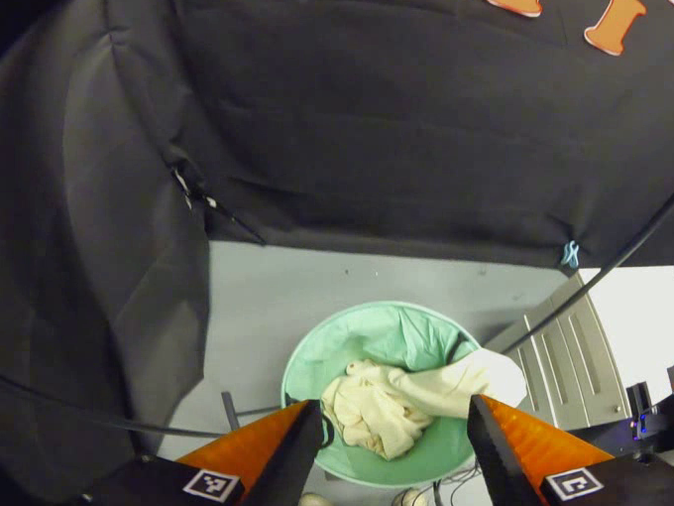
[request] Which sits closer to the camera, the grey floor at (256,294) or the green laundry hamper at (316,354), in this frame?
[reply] Should be the green laundry hamper.
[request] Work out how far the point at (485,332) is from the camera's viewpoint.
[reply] Estimated at 42.4 in.
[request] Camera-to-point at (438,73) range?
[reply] 25.5 in, roughly.
